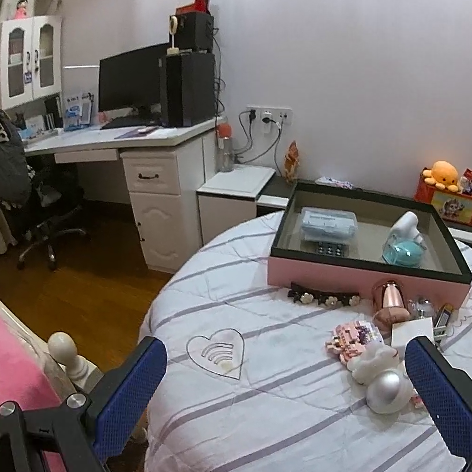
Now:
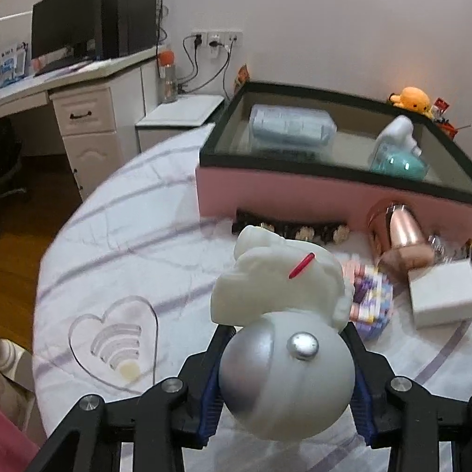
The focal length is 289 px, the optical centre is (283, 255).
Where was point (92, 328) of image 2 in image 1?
[202, 343]
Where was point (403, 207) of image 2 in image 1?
[393, 285]
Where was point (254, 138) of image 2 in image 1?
[303, 231]
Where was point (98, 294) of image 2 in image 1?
[206, 325]
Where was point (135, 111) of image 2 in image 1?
[197, 177]
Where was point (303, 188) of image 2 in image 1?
[331, 272]
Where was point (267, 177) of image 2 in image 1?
[310, 265]
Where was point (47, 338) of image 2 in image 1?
[170, 346]
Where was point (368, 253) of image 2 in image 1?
[370, 312]
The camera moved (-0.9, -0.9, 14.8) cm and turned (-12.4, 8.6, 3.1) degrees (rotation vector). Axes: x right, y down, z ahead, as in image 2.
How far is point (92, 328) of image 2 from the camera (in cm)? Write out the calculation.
Match in image 1: (202, 343)
Lens distortion: too large to triangulate
Estimated depth: about 14.9 cm
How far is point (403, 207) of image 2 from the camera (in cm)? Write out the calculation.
Match in image 1: (393, 285)
Lens distortion: too large to triangulate
Estimated depth: about 21.3 cm
